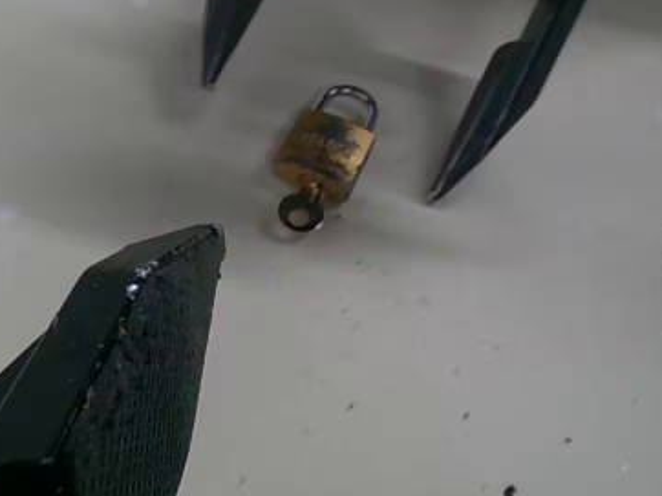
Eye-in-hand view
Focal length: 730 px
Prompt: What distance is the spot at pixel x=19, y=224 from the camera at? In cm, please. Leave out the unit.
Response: 17.6

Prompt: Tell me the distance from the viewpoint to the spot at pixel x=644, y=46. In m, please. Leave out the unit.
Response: 0.242

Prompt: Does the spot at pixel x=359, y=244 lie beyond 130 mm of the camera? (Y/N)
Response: Y

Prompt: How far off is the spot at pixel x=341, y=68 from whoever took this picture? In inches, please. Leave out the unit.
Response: 8.6

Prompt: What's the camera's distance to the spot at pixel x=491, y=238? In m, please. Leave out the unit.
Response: 0.192

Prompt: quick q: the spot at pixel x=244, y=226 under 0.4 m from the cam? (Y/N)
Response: Y

